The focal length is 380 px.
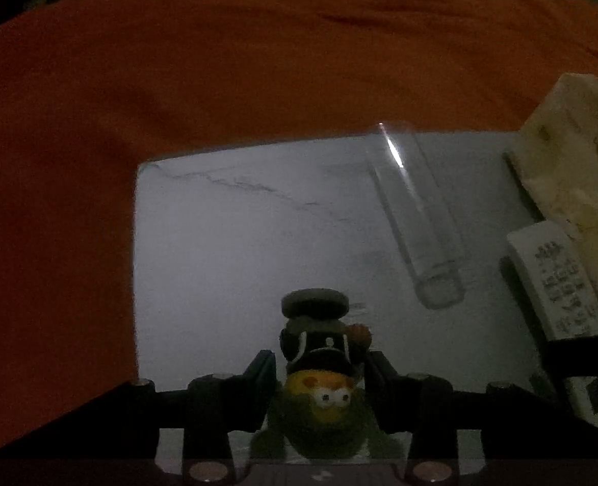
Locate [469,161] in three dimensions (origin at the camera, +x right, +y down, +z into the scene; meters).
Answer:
(0.134, -0.065, 0.281)

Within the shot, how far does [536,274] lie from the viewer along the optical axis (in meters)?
0.216

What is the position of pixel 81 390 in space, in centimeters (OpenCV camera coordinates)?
(-14.5, 9.7, 21.6)

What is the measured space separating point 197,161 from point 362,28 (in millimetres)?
272

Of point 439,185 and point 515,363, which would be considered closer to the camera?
point 515,363

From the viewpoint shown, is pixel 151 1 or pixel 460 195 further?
pixel 151 1

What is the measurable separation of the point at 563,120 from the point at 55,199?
0.399 metres

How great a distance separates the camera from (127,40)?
0.373 meters

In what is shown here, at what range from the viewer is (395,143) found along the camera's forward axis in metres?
0.286

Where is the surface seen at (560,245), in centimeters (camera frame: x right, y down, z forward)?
(17.9, 0.0, 22.3)

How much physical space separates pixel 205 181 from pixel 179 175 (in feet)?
0.072

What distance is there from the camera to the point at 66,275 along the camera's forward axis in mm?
250

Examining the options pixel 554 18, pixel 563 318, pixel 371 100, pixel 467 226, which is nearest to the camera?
pixel 563 318

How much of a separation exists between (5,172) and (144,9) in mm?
270

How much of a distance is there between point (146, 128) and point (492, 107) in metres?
0.343

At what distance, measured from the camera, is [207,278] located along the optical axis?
0.239 meters

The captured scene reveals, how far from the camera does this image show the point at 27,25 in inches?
15.54

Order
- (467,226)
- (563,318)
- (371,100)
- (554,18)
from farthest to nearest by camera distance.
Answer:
(554,18), (371,100), (467,226), (563,318)

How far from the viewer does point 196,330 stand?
22.4 cm

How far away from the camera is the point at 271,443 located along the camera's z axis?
0.601 feet

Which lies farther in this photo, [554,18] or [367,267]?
[554,18]

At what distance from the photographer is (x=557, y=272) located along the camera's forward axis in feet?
0.704

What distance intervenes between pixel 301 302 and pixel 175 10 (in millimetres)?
418
